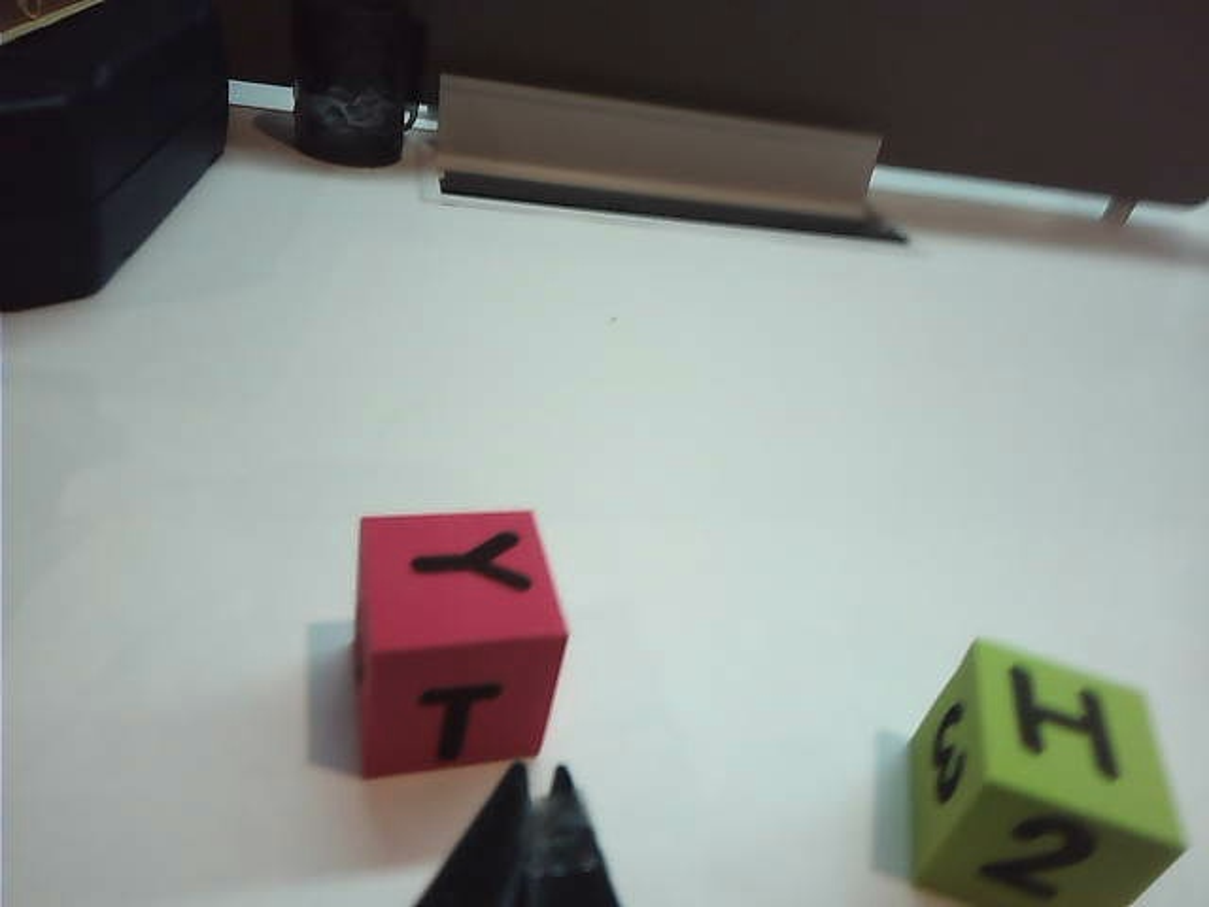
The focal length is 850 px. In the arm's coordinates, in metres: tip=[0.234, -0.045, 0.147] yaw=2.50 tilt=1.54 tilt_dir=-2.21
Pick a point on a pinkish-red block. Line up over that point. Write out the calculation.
Pinkish-red block: at (458, 639)
Going straight down, the gripper lands: below the image
Gap right in the image ≈ -0.022 m
Gap up in the image ≈ 0.097 m
Image right, in the arm's axes = (cos(yaw), sin(yaw)) = (cos(2.50), sin(2.50)) = (-0.801, 0.598)
Image up, in the arm's axes = (-sin(yaw), cos(yaw)) = (-0.598, -0.801)
Move = gap right * image right + gap up * image up = -0.022 * (-0.801, 0.598) + 0.097 * (-0.598, -0.801) = (-0.040, -0.091) m
New position = tip + move = (0.234, -0.045) + (-0.040, -0.091) = (0.194, -0.136) m
Distance to move = sqrt((-0.040)^2 + (-0.091)^2) = 0.099 m
Lined up to begin with (within 0.02 m)? 0.099 >= 0.02, so no
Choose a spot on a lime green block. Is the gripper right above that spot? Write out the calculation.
Lime green block: at (1043, 768)
Going straight down, the gripper lands: below the image
Gap right in the image ≈ 0.130 m
Gap up in the image ≈ 0.088 m
Image right, in the arm's axes = (cos(yaw), sin(yaw)) = (cos(2.50), sin(2.50)) = (-0.801, 0.598)
Image up, in the arm's axes = (-sin(yaw), cos(yaw)) = (-0.598, -0.801)
Move = gap right * image right + gap up * image up = 0.130 * (-0.801, 0.598) + 0.088 * (-0.598, -0.801) = (-0.157, 0.007) m
New position = tip + move = (0.234, -0.045) + (-0.157, 0.007) = (0.077, -0.038) m
Distance to move = sqrt((-0.157)^2 + 0.007^2) = 0.157 m
Lined up (within 0.02 m)? 0.157 >= 0.02, so no
